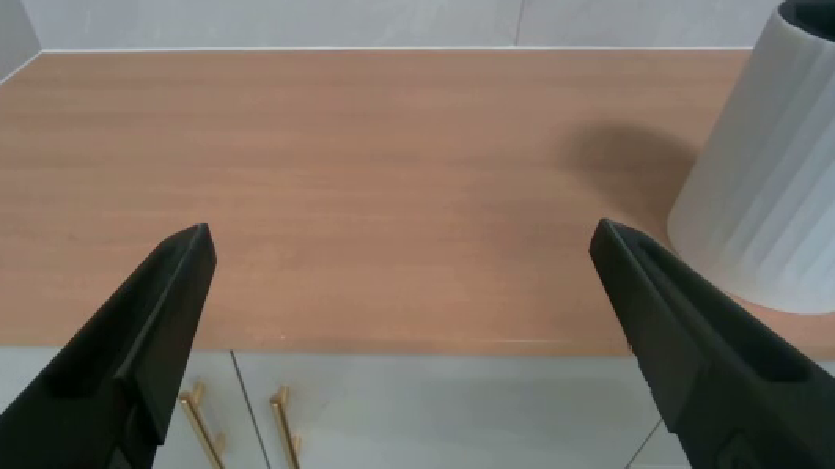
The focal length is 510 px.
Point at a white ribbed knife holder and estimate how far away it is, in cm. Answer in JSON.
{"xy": [769, 224], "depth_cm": 37.4}
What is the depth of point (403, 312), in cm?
41.4
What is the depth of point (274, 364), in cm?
43.0
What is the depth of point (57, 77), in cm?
77.4
